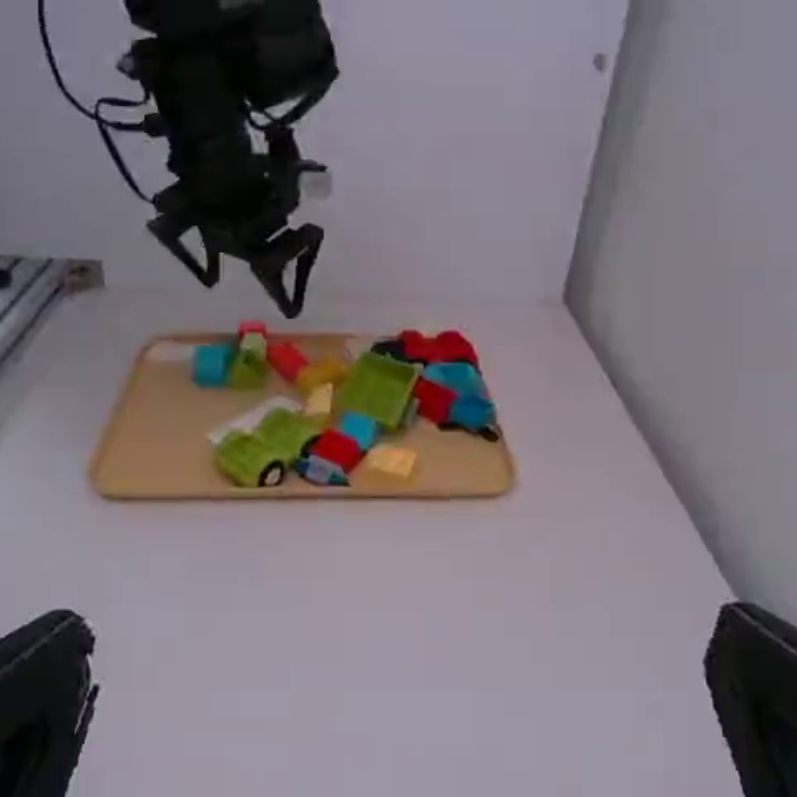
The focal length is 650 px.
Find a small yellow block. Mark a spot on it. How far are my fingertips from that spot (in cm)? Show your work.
Where the fingertips would meet: pixel (403, 645), depth ~ 9.5 cm
Small yellow block: pixel (394, 460), depth ~ 58.4 cm
Forward = object depth - fingertip depth = 58.4 - 9.5 = 48.9 cm
Right of the fingertips ~ -0.5 cm
Down from the fingertips ~ 1.4 cm
Total distance = sqrt(forward**2 + right**2 + down**2) = sqrt(48.9**2 + (-0.5)**2 + 1.4**2) = 48.9 cm
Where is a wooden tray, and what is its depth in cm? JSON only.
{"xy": [155, 449], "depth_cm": 59.9}
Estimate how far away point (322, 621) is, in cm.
46.8
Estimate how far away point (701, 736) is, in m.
0.421
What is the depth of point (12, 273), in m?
0.788
